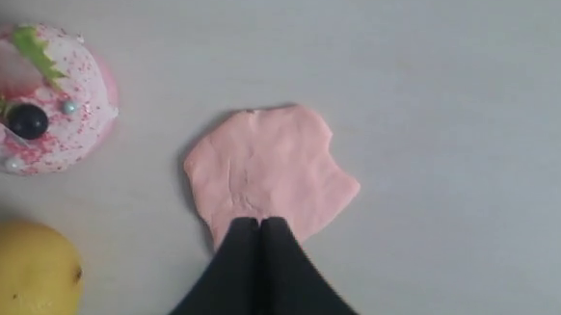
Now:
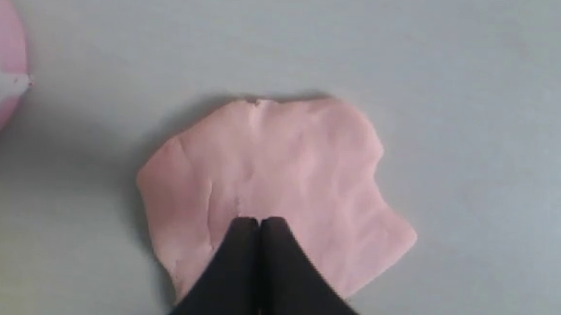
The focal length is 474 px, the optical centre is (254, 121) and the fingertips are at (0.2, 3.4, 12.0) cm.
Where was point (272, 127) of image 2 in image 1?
[263, 125]
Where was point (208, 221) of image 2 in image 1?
[229, 185]
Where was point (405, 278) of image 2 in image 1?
[356, 213]
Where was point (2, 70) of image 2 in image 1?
[109, 103]
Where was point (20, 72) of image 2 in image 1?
[115, 105]
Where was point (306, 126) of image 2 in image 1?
[283, 123]
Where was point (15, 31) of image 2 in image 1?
[112, 82]
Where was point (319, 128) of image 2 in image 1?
[291, 123]
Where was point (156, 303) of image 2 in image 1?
[200, 248]
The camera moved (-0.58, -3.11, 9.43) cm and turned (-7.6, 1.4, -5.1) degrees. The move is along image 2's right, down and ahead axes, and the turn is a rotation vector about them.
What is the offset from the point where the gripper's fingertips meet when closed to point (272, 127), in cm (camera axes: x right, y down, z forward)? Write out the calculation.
Same point in image 1: (263, 125)
Lens distortion: small
Corrected for the turn = (263, 125) rotated by (7.6, -1.4, 5.1) degrees = (254, 62)
Parallax in y = 62 − 127 = -65 px
Pixels from centre = 62 − 121 = -59 px
Depth = (focal length × move down − pixels from centre × move ahead) ÷ parallax = (474 × (-3.11) − (-59) × 9.43) ÷ (-65) = (-1474.14 − (-556.37)) ÷ (-65) = -917.77 ÷ (-65) = 14.1 cm
Right of the camera = (x − centre x) × depth ÷ focal length = (272 − 254) × 14.1 ÷ 474 = 0.5 cm
Down from the camera = (y − centre y) × depth ÷ focal length = (127 − 121) × 14.1 ÷ 474 = 0.2 cm
Offset = (right, down, depth) − fingertips = (0.5, 0.2, 14.1) − (0.2, 3.4, 12.0) = (0.3, -3.2, 2.1) cm
Would the fingertips close on that exact spot? no
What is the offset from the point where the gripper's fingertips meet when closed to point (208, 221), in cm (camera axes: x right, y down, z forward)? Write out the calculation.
Same point in image 1: (229, 185)
Lens distortion: small
Corrected for the turn = (229, 185) rotated by (7.6, -1.4, 5.1) degrees = (215, 119)
Parallax in y = 119 − 221 = -102 px
Pixels from centre = 119 − 121 = -2 px
Depth = (focal length × move down − pixels from centre × move ahead) ÷ parallax = (474 × (-3.11) − (-2) × 9.43) ÷ (-102) = (-1474.14 − (-18.86)) ÷ (-102) = -1455.28 ÷ (-102) = 14.3 cm
Right of the camera = (x − centre x) × depth ÷ focal length = (208 − 254) × 14.3 ÷ 474 = -1.4 cm
Down from the camera = (y − centre y) × depth ÷ focal length = (221 − 121) × 14.3 ÷ 474 = 3.0 cm
Offset = (right, down, depth) − fingertips = (-1.4, 3.0, 14.3) − (0.2, 3.4, 12.0) = (-1.6, -0.4, 2.3) cm
Would the fingertips close on that exact spot? no
